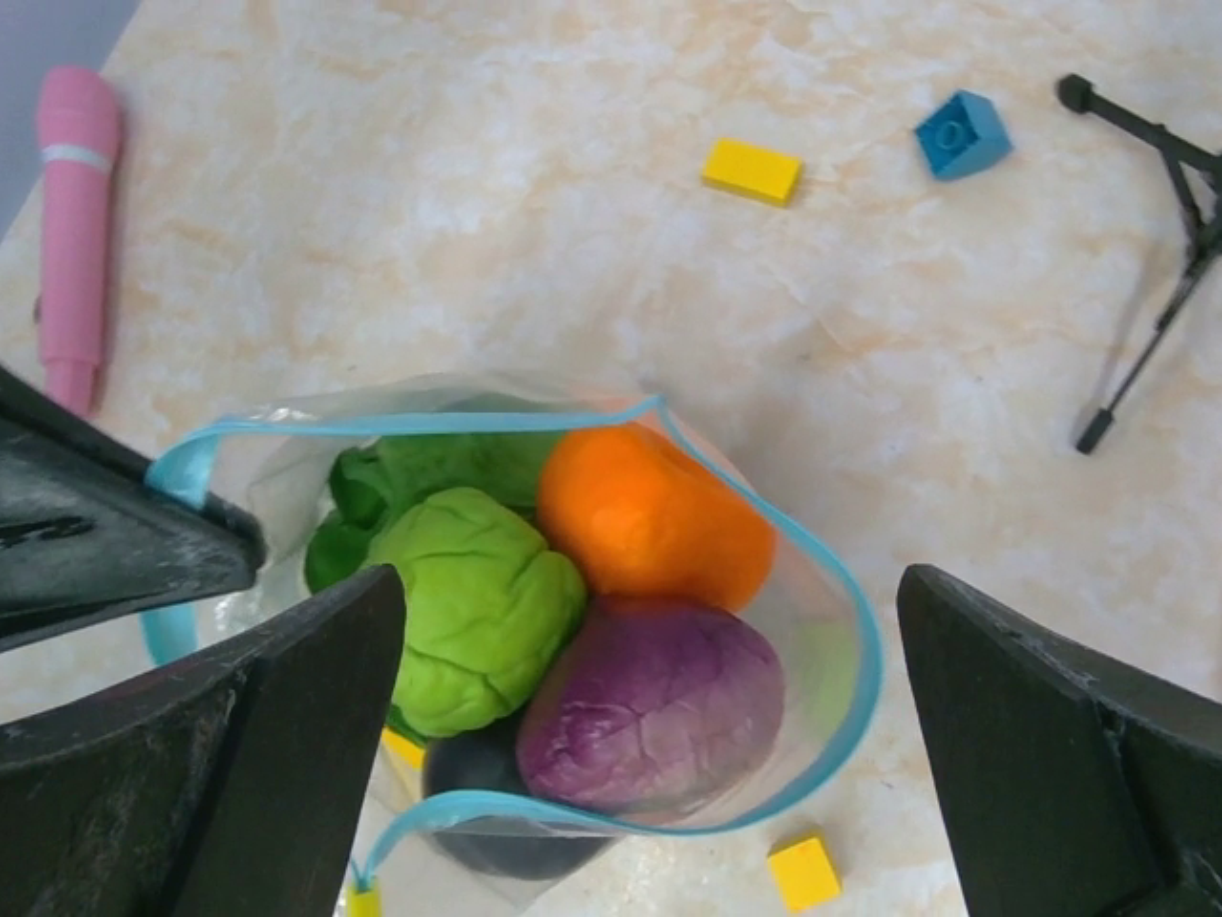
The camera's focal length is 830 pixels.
Query: After rotating the image a quarter turn to the right, would the blue block at pixel column 961, row 134 sit above or below the orange at pixel column 663, row 535?
Result: below
Query: If you rotated this photo by 180 degrees, would the yellow brick at pixel column 747, row 170 be the lower of the two, compared with the orange at pixel column 663, row 535?
Result: yes
Query: Assuming they are the same real size, which would fill less of this camera's frame, the orange at pixel column 663, row 535 or the blue block at pixel column 961, row 134?
Result: the blue block
Query: If the yellow brick at pixel column 747, row 170 and the orange at pixel column 663, row 535 were towed in a line straight toward the camera, would the orange at pixel column 663, row 535 be in front?
Result: yes
Query: Copying the photo's arrangement of the yellow brick at pixel column 747, row 170 and the blue block at pixel column 961, row 134 onto a shelf, which side would the yellow brick at pixel column 747, row 170 occupy, right or left?
Result: left
